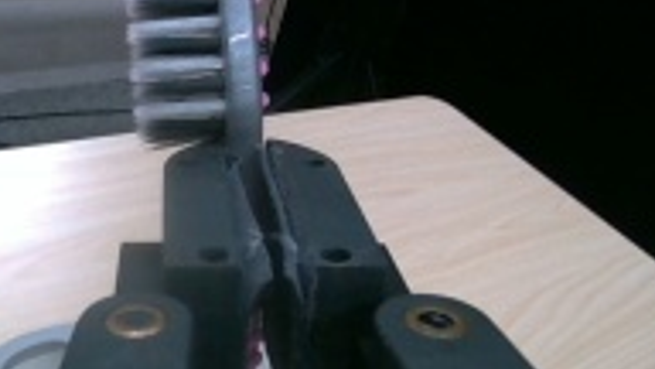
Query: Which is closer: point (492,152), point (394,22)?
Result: Point (492,152)
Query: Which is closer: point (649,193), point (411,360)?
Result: Point (411,360)
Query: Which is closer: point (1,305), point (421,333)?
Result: Point (421,333)
